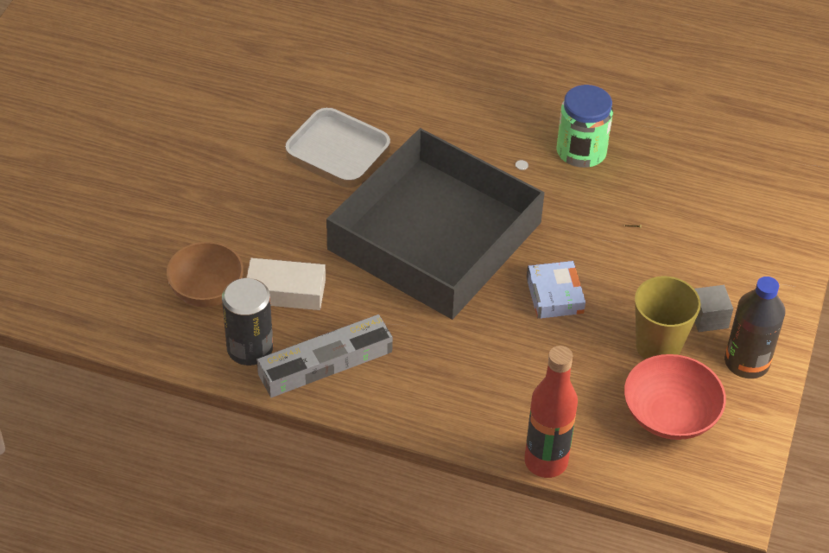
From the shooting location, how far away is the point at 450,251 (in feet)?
8.60

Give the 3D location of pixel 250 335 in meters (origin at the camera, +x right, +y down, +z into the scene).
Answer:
(-0.227, 0.082, 2.421)

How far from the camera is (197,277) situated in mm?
2575

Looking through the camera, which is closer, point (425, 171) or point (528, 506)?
point (425, 171)

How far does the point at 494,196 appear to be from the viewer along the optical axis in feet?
8.82

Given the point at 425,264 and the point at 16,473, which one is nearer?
the point at 425,264

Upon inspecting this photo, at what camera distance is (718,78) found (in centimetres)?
288.7

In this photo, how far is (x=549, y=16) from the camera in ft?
9.77

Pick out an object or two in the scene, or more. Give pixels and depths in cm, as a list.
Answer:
- cup [664, 315]: 251.3 cm
- bottle [552, 417]: 226.0 cm

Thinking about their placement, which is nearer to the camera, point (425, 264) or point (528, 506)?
point (425, 264)

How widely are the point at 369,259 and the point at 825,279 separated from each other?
0.68 metres

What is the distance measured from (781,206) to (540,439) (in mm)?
652

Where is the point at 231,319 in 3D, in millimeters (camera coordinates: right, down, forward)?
(-251, 59, 2401)

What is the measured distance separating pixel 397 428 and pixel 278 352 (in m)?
0.20

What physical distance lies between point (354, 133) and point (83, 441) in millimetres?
997

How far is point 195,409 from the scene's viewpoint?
11.357 ft

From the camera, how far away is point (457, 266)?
260.2cm

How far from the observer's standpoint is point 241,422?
344.4 cm
